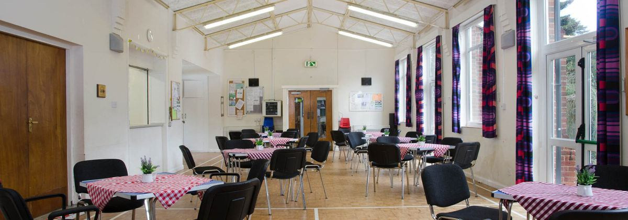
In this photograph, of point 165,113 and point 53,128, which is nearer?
point 53,128

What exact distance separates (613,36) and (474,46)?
3712mm

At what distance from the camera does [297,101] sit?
13.4 metres

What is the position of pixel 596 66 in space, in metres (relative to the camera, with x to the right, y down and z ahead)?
(3.21, -0.50, 4.32)

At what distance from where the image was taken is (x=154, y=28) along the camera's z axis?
24.4 ft

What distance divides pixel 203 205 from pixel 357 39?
11689 millimetres

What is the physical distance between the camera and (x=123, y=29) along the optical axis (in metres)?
6.11

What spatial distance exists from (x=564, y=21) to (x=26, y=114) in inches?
270

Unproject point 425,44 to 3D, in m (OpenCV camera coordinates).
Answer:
(2.92, -1.73, 9.99)

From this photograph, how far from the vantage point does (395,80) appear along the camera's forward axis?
42.3ft

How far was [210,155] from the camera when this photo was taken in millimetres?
11633

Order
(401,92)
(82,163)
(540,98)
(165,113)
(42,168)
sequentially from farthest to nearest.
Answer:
(401,92), (165,113), (540,98), (42,168), (82,163)

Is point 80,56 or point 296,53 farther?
point 296,53

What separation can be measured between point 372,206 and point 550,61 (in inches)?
128

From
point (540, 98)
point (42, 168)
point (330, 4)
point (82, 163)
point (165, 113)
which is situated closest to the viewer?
point (82, 163)

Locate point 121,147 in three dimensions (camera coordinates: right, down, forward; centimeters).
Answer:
(-306, 60, 602)

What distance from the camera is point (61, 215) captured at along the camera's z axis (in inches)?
102

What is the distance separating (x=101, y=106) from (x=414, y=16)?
287 inches

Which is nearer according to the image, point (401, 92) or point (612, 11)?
point (612, 11)

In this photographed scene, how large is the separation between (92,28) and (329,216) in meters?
4.14

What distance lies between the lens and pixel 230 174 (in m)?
4.37

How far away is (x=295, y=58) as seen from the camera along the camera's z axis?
13.5 m

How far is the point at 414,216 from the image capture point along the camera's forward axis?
470 centimetres
